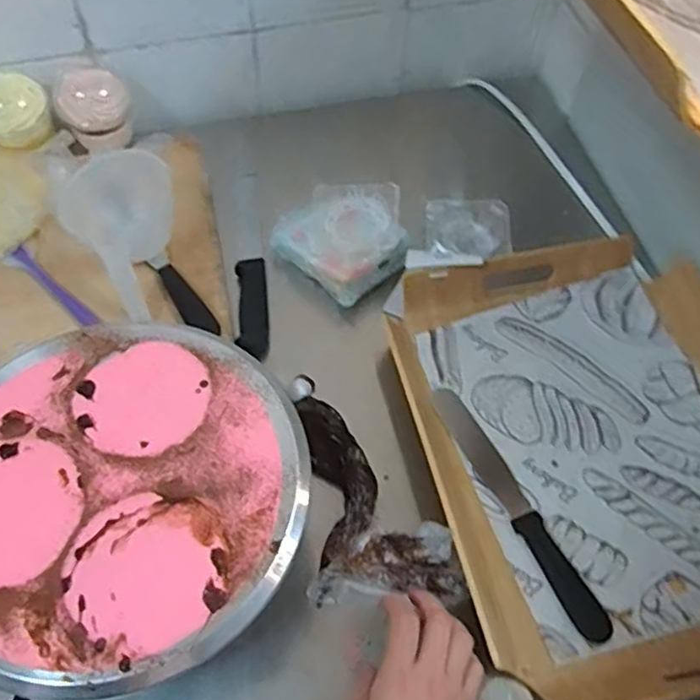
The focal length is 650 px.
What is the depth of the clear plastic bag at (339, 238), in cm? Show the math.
Opposite edges: (270, 245), (408, 245)
Real size ≈ 15.6 cm
Apparent size = 408 - 270 = 138 px
Depth = focal length × real size / apparent size = 650 × 15.6 / 138 = 73.5 cm
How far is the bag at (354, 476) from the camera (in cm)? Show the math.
Opposite edges: (305, 375), (327, 604)
Real size ≈ 20.3 cm
Apparent size = √((327 - 305)² + (604 - 375)²) = 230 px
Depth = focal length × real size / apparent size = 650 × 20.3 / 230 = 57.4 cm
